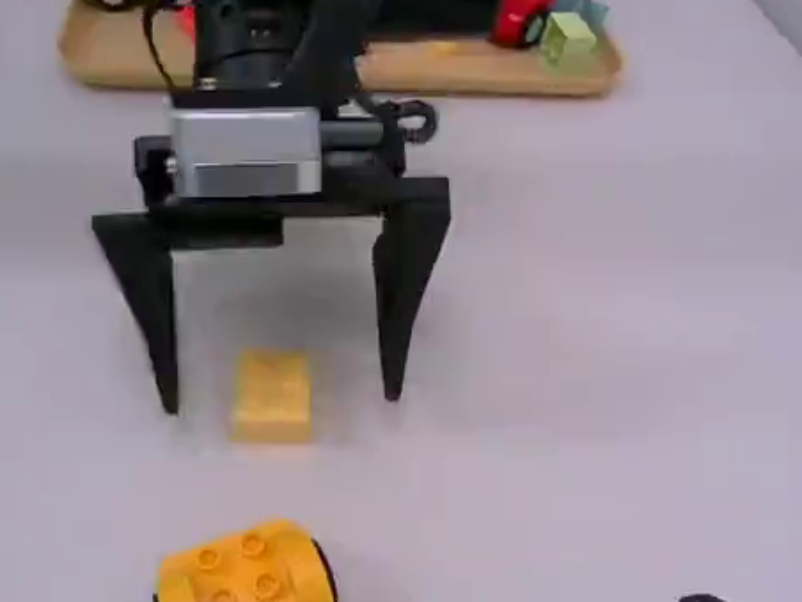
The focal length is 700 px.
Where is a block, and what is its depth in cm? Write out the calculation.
Location: (272, 412)
Endpoints: (271, 352), (271, 443)
Span in pixels = 443 − 352 = 91 px
Actual span ≈ 4.0 cm
Depth = focal length × actual span ÷ span in pixels = 700 × 4.0 ÷ 91 = 30.8 cm
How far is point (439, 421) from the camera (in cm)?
31.0
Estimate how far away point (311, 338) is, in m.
0.33
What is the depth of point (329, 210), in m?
0.26
